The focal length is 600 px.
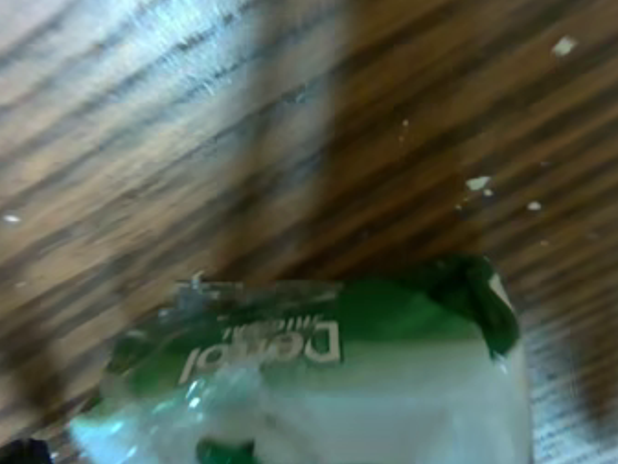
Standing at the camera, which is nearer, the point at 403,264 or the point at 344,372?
the point at 344,372

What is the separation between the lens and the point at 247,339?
0.075 meters

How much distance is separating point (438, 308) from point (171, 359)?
1.34 inches

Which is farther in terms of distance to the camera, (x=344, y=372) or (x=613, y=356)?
(x=613, y=356)

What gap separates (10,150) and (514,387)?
7.3 centimetres

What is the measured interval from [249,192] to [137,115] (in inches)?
0.71

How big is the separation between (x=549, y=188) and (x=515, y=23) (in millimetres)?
23

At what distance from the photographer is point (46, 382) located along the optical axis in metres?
0.101

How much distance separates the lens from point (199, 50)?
7.7 centimetres

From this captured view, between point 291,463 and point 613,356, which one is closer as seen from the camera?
point 291,463

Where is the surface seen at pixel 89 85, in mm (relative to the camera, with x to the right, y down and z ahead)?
(-28, -19, 79)

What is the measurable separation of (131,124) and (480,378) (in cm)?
5.5

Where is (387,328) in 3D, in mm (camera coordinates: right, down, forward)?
(9, 12, 71)

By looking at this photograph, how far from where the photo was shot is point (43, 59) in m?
0.078

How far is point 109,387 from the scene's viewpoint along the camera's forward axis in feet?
0.248

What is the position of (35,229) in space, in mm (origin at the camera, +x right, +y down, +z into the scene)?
(-40, 0, 88)

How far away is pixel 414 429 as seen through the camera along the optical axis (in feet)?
0.220

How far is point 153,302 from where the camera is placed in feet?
0.305

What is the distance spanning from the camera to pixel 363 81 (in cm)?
7.7

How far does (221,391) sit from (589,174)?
0.185ft

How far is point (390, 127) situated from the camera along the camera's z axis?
7.9cm
